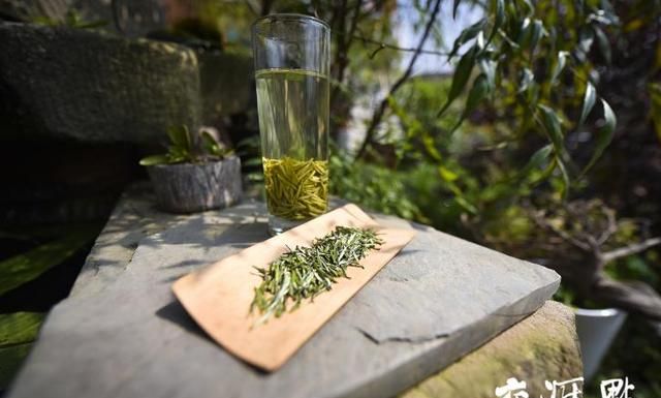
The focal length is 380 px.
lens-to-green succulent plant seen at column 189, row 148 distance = 37.3 cm
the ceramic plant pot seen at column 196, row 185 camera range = 35.3 cm
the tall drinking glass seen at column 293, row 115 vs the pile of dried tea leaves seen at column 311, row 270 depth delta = 5.7 cm
